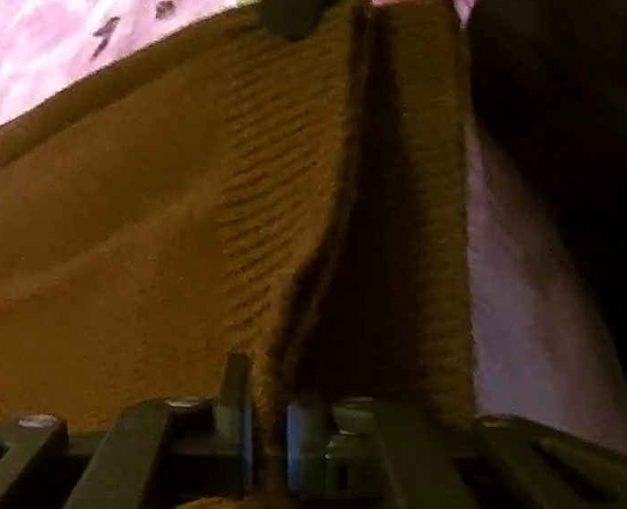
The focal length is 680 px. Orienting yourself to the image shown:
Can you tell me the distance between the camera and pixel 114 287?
0.194 m

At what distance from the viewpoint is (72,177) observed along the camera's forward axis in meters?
0.233

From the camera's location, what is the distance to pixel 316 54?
7.66 inches

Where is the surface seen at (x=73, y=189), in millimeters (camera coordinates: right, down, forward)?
(-87, -23, 232)

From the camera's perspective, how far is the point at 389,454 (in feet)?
0.276

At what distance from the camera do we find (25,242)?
23.8cm

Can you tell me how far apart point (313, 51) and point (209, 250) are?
0.069m

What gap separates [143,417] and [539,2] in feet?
0.764

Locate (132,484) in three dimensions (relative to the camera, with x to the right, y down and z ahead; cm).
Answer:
(-2.2, 2.8, 7.6)

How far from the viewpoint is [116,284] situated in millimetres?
195

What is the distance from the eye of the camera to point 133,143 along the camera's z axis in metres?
0.223

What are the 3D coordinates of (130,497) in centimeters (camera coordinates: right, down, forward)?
(-2.1, 2.9, 7.3)

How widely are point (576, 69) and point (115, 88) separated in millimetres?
178

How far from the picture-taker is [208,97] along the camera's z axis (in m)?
0.212

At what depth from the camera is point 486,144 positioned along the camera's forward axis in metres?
0.273
